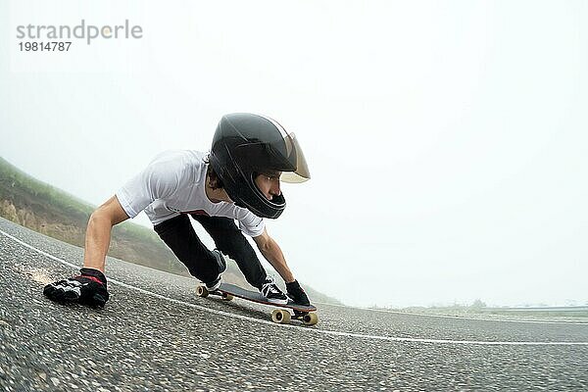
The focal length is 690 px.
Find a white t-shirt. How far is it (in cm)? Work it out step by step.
Location: (179, 191)
Edges: (130, 179), (262, 219)
Span in pixels = √((262 − 130)² + (219 − 179)²) = 138 px
True span ≈ 46.1 cm
Depth = focal length × true span / span in pixels = 690 × 46.1 / 138 = 230.5 cm
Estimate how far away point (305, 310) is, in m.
2.523
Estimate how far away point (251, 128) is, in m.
2.228
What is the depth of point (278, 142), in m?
2.197
